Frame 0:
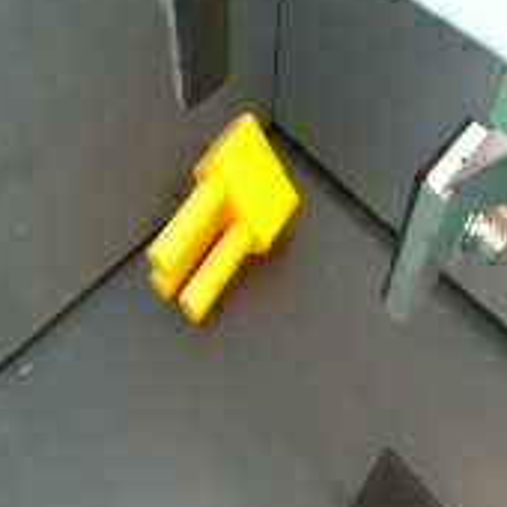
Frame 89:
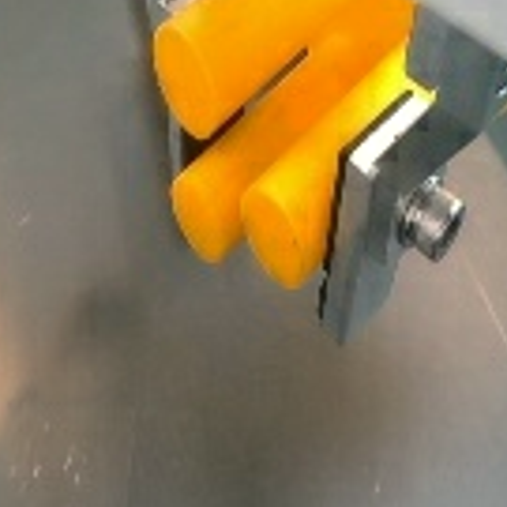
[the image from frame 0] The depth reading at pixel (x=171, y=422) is 11.6 in.
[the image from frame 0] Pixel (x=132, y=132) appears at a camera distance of 13.7 in.
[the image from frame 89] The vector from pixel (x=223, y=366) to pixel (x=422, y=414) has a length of 3.4 in.
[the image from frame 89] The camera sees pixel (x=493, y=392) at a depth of 9.8 in.
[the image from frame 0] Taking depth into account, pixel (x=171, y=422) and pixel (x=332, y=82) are 9.2 in apart.
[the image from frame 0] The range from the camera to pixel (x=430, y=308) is 13.0 in.
